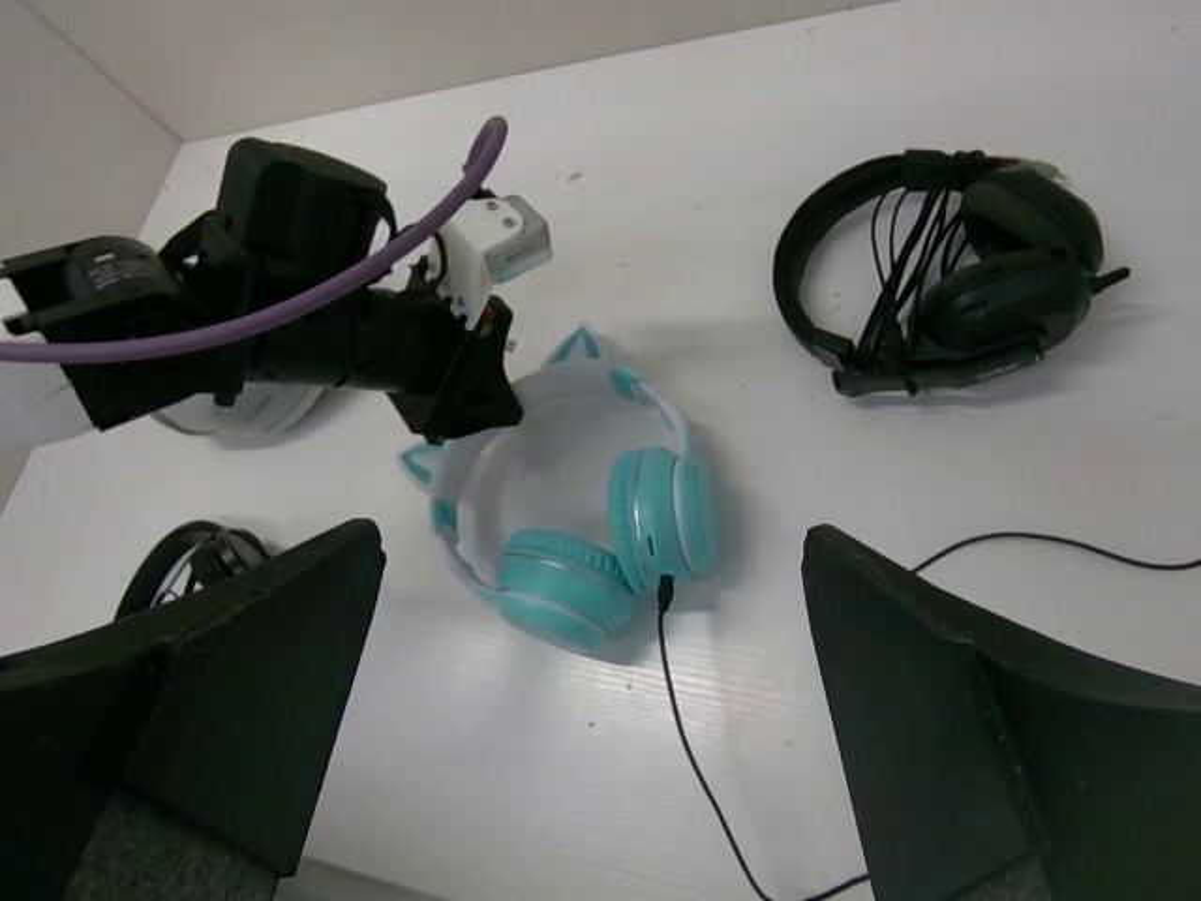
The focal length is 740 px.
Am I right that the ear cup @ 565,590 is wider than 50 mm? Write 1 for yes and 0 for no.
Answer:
1
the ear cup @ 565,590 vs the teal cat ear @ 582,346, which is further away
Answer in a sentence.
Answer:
Between the ear cup @ 565,590 and the teal cat ear @ 582,346, the object deeper in the scene is the teal cat ear.
